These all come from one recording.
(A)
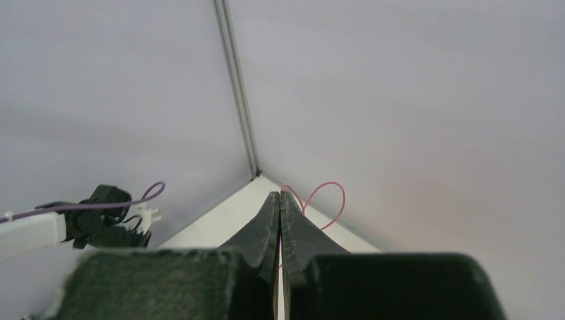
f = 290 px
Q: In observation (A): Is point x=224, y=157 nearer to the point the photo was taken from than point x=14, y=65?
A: no
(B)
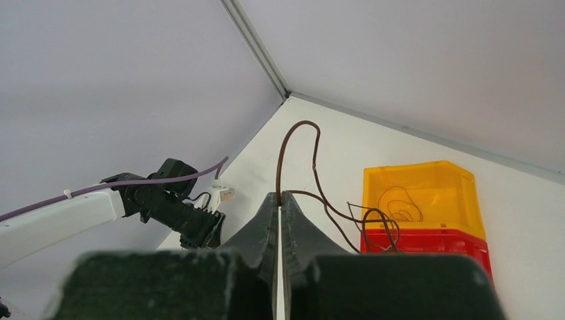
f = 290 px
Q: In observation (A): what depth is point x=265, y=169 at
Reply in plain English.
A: I'd estimate 102.7 cm.
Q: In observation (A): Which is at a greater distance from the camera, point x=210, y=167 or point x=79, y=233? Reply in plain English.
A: Point x=210, y=167 sits farther back.
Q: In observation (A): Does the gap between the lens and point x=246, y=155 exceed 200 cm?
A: no
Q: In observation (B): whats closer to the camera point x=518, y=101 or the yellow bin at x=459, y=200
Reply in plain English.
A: Point x=518, y=101 sits closer.
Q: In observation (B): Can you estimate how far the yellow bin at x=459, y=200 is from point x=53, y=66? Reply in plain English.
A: It comes to 79.3 cm.
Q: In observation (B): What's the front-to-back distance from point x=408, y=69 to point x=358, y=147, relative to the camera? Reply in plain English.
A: That's about 16.0 cm.
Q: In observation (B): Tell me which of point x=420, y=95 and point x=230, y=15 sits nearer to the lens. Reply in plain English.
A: Should be point x=420, y=95.
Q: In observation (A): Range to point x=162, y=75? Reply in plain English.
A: The camera is 70.2 cm from point x=162, y=75.
